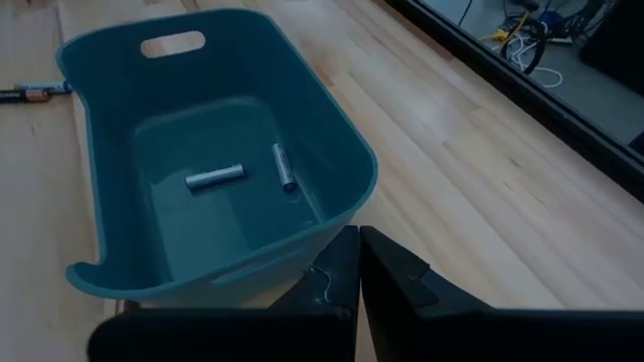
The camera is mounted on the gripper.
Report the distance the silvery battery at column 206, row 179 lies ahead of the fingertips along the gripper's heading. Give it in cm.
Approx. 13.2 cm
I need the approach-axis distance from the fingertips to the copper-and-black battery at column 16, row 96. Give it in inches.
Approx. 7.7 in
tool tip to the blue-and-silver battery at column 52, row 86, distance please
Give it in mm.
Approx. 334 mm
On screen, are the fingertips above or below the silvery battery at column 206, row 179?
Below
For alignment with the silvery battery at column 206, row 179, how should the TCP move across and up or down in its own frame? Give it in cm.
9.9 cm to the left and 2.7 cm down
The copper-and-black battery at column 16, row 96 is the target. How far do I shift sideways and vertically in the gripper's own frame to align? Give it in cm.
28.1 cm to the left and 2.7 cm up
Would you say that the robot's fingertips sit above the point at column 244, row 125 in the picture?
No
